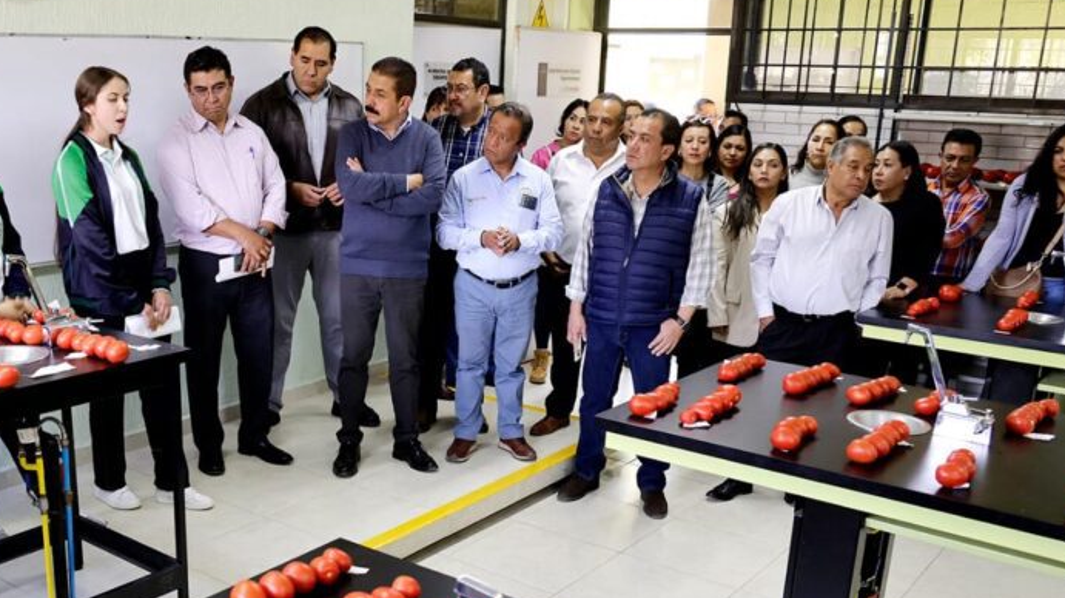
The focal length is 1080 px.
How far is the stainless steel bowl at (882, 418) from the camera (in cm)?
281.8
